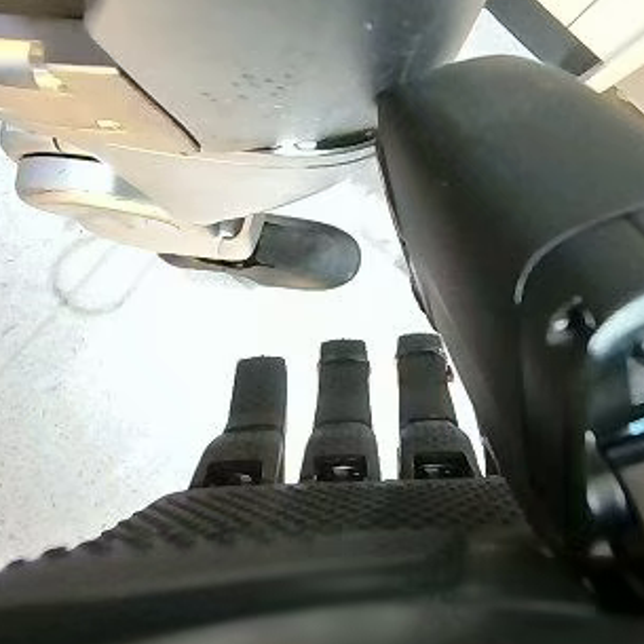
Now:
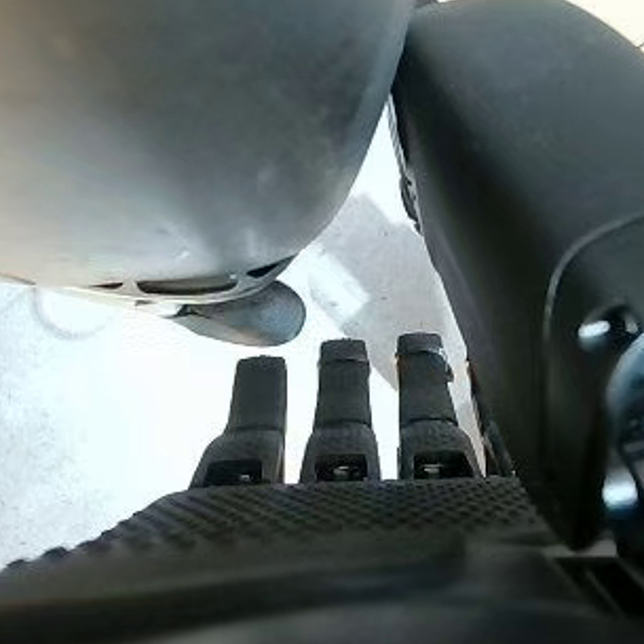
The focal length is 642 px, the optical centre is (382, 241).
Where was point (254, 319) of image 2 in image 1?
[312, 264]
